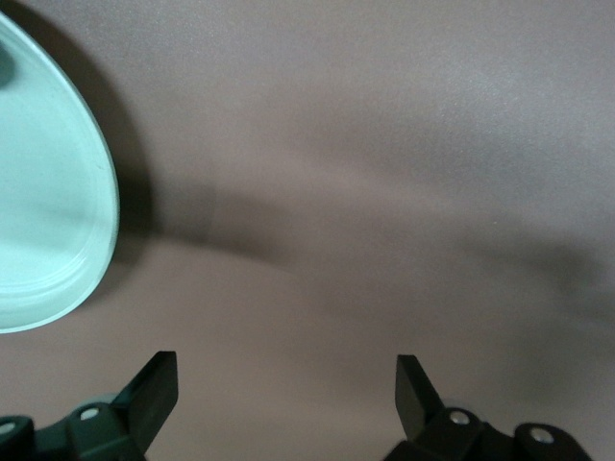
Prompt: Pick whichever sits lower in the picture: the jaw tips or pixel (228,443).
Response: Pixel (228,443)

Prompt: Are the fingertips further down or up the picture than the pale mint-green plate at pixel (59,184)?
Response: Down

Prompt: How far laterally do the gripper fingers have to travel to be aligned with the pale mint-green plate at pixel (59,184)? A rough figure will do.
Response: 14 cm to the left

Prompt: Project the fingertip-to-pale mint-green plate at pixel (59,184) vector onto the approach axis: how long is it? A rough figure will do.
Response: Around 6 cm

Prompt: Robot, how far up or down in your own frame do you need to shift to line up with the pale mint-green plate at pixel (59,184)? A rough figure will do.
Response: 9 cm up

